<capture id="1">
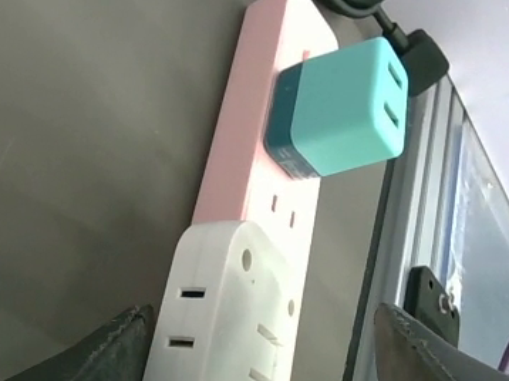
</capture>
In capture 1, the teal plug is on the right.
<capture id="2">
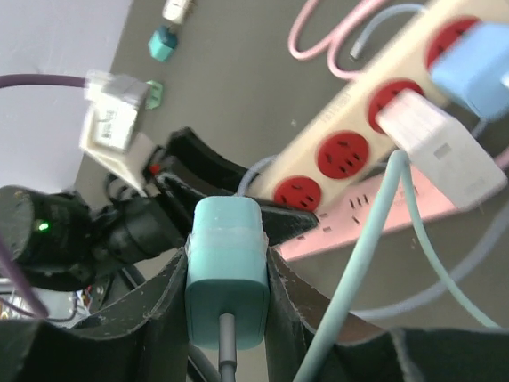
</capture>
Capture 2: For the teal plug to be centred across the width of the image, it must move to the right.
